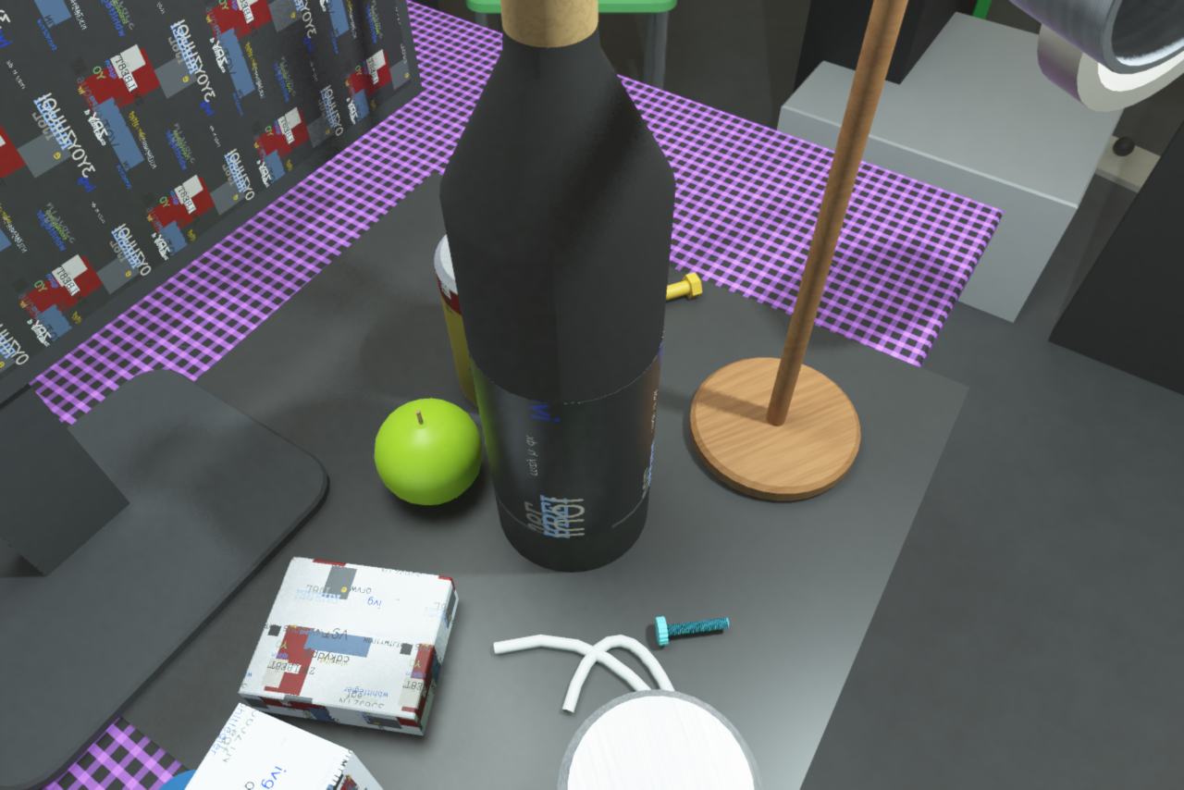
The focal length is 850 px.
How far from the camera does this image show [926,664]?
1.340 meters

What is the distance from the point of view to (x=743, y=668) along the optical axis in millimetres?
438

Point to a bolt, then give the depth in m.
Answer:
(686, 627), 0.442 m

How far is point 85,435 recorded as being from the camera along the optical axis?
0.520 metres

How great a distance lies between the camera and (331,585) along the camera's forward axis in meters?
0.438

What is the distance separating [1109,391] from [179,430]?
1.721 metres

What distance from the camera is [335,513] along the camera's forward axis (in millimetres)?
496

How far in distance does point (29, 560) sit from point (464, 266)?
1.033ft

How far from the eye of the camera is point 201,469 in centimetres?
50.4

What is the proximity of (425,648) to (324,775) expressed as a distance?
0.594 ft

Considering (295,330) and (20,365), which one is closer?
(20,365)

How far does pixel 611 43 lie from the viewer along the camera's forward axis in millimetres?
2481

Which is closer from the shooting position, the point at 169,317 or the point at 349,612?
the point at 349,612

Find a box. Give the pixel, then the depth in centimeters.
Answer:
(352, 646), 41.8 centimeters

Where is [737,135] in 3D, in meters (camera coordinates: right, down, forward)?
(0.124, -0.222, 0.723)

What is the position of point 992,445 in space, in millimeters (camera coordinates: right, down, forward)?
(755, 95, 1597)

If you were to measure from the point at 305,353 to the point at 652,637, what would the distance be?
301 millimetres

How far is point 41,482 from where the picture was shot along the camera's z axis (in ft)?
1.418
